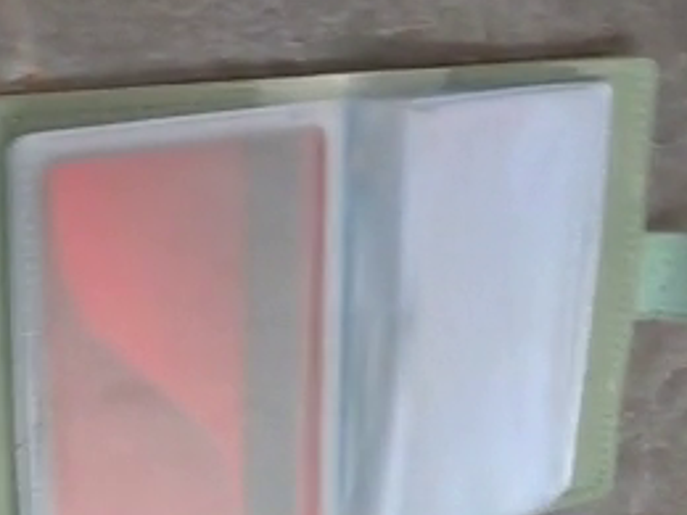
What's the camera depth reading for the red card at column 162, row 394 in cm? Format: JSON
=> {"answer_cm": 17.7}
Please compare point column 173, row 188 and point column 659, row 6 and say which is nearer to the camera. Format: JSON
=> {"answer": "point column 173, row 188"}
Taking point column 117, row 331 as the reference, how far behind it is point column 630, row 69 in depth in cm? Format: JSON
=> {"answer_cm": 6.7}
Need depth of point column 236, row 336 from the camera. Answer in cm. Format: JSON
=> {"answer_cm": 18.2}
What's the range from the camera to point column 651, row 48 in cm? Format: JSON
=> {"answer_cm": 24.1}
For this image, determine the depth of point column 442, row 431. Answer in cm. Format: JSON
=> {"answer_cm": 21.8}
